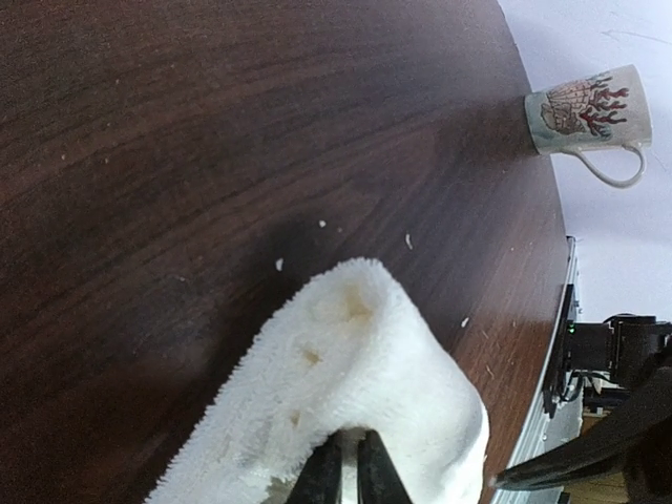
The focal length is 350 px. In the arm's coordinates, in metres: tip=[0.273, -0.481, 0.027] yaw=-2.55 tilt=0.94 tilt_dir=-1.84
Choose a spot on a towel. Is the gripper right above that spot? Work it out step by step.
Towel: at (349, 359)
Going straight down, the gripper lands at: (308, 430)
Offset right in the picture ≈ -0.013 m, after correcting for the viewing angle (in raw pixels, the point is right of the landing spot)
Offset up in the picture ≈ 0.028 m
Picture right, in the arm's axes = (cos(yaw), sin(yaw)) = (cos(-2.55), sin(-2.55)) = (-0.830, -0.558)
Picture up, in the arm's axes = (-sin(yaw), cos(yaw)) = (0.558, -0.830)
Move = offset right × picture right + offset up × picture up = -0.013 × (-0.830, -0.558) + 0.028 × (0.558, -0.830) = (0.026, -0.016) m
Goal = tip + move = (0.273, -0.481) + (0.026, -0.016) = (0.299, -0.497) m
Length of the move = √(0.026² + (-0.016)²) = 0.031 m
Lined up (within 0.02 m)? 0.031 ≥ 0.02, so no
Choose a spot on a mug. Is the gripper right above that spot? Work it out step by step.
Mug: at (595, 112)
Going straight down, the gripper lands at: (308, 430)
Offset right in the picture ≈ 0.286 m
Offset up in the picture ≈ 0.229 m
Picture right, in the arm's axes = (cos(yaw), sin(yaw)) = (cos(-2.55), sin(-2.55)) = (-0.830, -0.558)
Picture up, in the arm's axes = (-sin(yaw), cos(yaw)) = (0.558, -0.830)
Move = offset right × picture right + offset up × picture up = 0.286 × (-0.830, -0.558) + 0.229 × (0.558, -0.830) = (-0.110, -0.350) m
Goal = tip + move = (0.273, -0.481) + (-0.110, -0.350) = (0.163, -0.831) m
Length of the move = √((-0.110)² + (-0.350)²) = 0.367 m
Lined up (within 0.02 m)? 0.367 ≥ 0.02, so no
